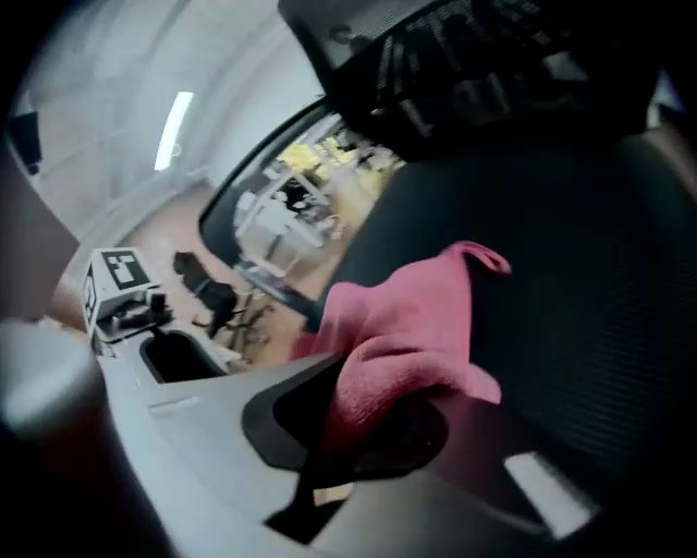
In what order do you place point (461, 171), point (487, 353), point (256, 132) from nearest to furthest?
1. point (487, 353)
2. point (461, 171)
3. point (256, 132)

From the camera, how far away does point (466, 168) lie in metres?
0.169

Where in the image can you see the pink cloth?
(405, 316)

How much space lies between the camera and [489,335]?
0.282ft

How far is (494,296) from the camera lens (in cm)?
9.4

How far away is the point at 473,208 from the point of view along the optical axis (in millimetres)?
140

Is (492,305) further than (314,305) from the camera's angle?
No

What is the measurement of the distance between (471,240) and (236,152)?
142.68 inches

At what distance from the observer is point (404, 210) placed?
21.6 centimetres

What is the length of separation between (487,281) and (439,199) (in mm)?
119

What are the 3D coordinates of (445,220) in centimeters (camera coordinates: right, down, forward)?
(10.3, -5.8, 15.9)

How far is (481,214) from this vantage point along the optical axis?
0.131 meters

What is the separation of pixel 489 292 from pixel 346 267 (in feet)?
0.592

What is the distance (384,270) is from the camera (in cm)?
18.6

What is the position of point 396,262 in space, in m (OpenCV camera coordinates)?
(0.052, -0.014, 0.180)

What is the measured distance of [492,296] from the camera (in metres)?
0.095

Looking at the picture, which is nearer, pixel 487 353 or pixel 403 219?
pixel 487 353
